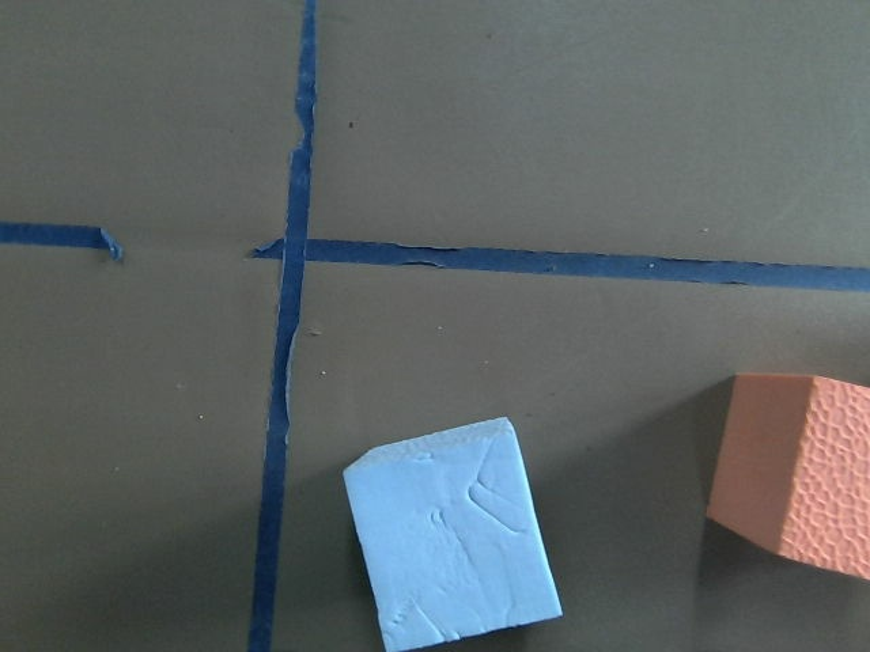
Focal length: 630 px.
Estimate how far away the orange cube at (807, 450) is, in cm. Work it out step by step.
Actual span ≈ 5.7 cm
Endpoints: (786, 555), (823, 377)
Span in the image = √((823 − 786)² + (555 − 377)²) = 182 px
Distance from the camera = focal length × actual span ÷ span in the image = 630 × 5.7 ÷ 182 = 19.7 cm
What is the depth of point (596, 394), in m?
0.264
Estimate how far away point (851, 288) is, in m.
0.261
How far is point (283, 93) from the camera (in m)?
0.282
